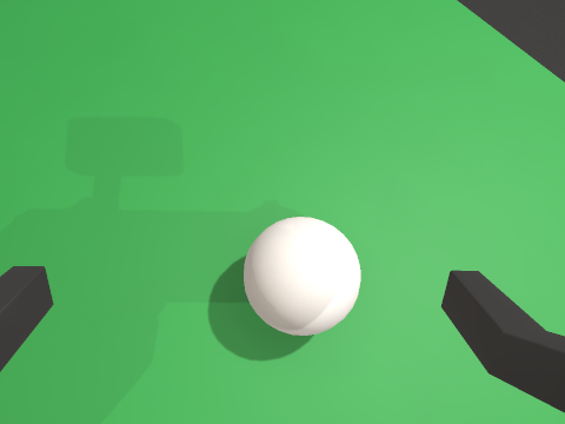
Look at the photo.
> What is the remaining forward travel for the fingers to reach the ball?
7.4 centimeters
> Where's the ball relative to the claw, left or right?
right
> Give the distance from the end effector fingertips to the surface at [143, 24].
32.3 centimeters
